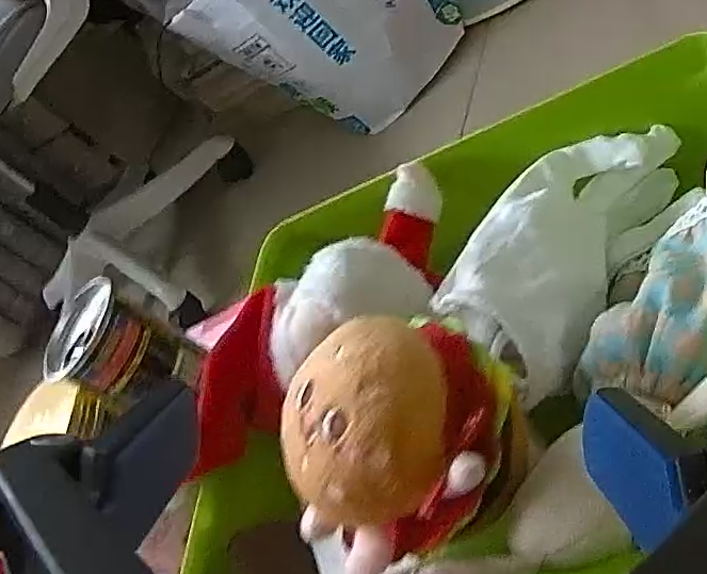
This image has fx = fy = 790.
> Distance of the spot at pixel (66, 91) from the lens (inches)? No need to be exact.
64 inches
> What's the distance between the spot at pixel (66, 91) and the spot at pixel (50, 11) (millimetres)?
604 millimetres
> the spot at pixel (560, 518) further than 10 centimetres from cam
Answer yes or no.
Yes
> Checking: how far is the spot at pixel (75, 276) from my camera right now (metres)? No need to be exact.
1.30 metres
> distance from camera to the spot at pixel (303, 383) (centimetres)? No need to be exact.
24 centimetres
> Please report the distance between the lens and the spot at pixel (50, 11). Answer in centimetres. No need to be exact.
105 centimetres
